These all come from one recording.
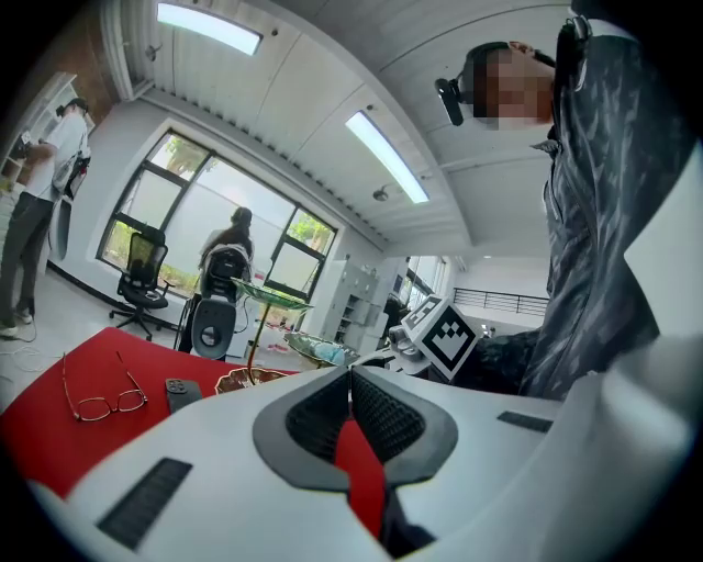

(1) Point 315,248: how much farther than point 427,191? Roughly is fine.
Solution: 1.2 m
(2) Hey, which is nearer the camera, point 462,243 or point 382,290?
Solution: Point 462,243
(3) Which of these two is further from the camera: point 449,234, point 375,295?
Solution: Point 375,295
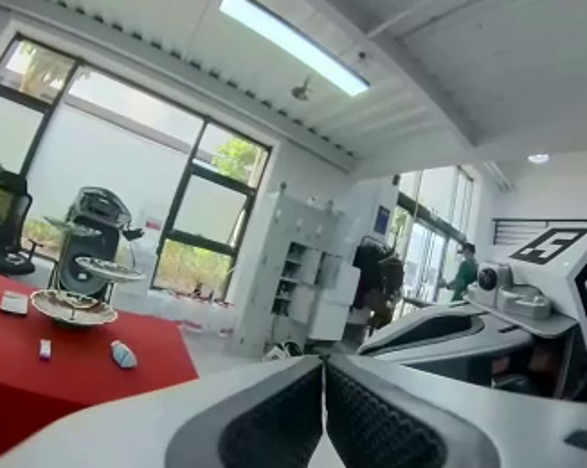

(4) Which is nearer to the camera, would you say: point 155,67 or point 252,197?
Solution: Point 155,67
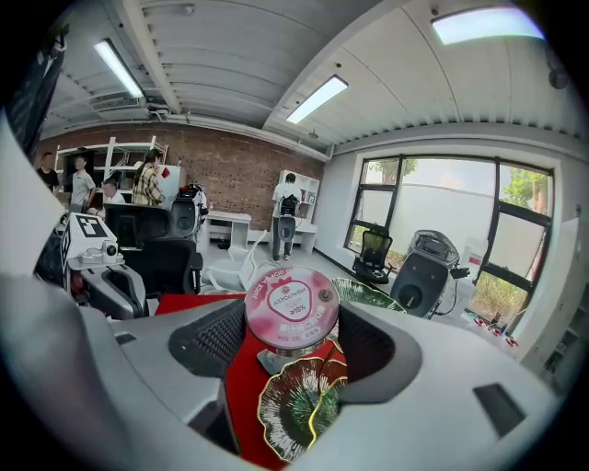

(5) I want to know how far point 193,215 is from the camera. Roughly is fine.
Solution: 1.5 m
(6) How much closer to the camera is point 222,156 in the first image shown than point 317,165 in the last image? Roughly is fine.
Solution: 1.9 m
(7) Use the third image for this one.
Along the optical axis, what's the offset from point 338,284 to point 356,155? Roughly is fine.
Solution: 2.6 m
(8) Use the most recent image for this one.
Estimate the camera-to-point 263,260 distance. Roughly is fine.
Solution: 2.8 m
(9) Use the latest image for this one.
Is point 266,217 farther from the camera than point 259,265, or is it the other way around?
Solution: Point 266,217
